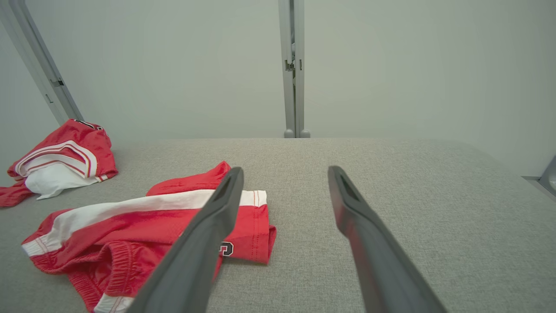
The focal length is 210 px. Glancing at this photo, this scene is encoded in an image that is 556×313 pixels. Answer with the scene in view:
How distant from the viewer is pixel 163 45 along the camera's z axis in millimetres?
773

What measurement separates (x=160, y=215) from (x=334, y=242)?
0.721 ft

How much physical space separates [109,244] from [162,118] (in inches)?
32.34

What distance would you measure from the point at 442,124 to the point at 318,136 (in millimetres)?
450

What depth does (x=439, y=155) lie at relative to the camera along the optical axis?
42.0 centimetres

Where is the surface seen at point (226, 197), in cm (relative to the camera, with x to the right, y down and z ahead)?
(-2.1, 1.7, 8.8)

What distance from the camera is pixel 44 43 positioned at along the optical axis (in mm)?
811

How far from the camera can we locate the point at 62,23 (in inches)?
30.09

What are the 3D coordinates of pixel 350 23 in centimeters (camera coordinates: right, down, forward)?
(22.6, -41.2, 66.1)

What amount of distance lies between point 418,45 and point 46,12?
1339 millimetres

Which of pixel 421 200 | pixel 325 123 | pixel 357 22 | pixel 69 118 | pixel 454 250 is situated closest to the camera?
pixel 454 250

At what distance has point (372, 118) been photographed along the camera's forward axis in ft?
2.63

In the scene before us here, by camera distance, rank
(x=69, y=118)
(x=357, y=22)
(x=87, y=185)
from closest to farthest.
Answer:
(x=87, y=185), (x=357, y=22), (x=69, y=118)

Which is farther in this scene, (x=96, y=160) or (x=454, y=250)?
(x=96, y=160)

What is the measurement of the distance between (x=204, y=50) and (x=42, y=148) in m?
0.55

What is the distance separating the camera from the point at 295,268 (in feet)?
0.79

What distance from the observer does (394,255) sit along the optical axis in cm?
6.3

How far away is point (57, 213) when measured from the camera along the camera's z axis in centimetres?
25.4

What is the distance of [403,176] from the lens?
0.36m

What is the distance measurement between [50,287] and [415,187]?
515 mm

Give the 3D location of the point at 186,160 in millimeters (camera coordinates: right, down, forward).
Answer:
(-192, 10, 448)

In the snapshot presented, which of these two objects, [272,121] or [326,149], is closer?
[326,149]

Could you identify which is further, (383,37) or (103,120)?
(103,120)
